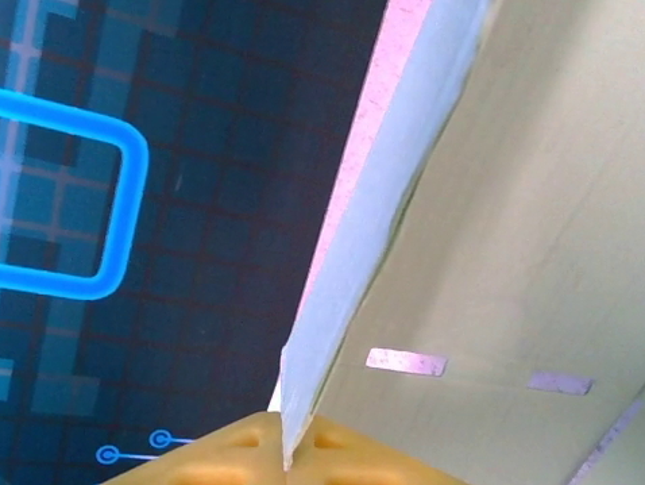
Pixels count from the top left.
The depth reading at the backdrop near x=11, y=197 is 0.34 metres.
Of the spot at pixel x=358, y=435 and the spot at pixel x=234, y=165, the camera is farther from the spot at pixel x=234, y=165.
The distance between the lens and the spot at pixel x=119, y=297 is 0.38 metres.
